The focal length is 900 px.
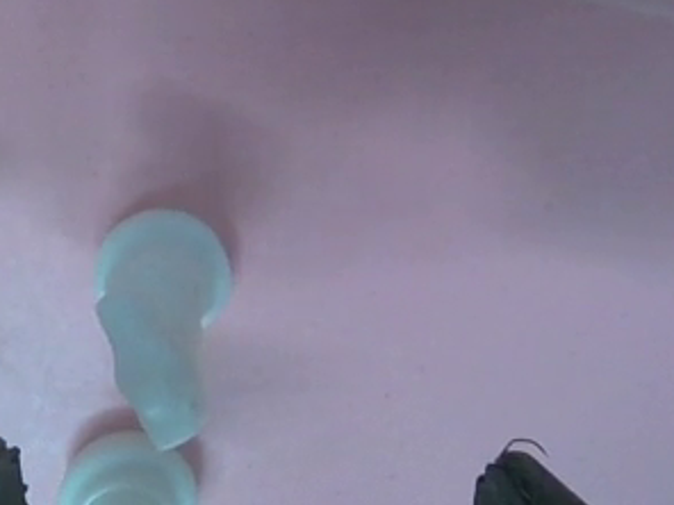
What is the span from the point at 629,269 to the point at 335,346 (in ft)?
0.136

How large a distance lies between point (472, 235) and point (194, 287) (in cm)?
3.8

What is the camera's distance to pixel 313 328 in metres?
0.125

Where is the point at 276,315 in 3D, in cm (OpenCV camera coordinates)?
(-0.9, 0.8, 12.4)

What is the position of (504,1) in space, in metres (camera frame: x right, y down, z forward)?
(0.020, -0.031, 0.109)

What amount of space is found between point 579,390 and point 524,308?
1.6cm

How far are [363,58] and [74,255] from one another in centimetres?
4.6

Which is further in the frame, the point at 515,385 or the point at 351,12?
the point at 515,385

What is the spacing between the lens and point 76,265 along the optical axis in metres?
0.117

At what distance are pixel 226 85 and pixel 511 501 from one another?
2.28 inches

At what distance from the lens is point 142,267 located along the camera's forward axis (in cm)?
11.8

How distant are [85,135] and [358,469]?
0.064 meters

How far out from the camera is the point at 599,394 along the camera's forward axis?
5.30 inches

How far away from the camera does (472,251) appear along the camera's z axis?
0.123 metres

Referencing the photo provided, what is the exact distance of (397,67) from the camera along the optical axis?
0.111 meters

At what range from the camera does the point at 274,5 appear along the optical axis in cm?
10.6

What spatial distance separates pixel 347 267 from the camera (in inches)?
4.80

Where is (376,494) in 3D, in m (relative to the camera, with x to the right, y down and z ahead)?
(0.006, 0.036, 0.138)

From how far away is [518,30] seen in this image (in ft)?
0.364
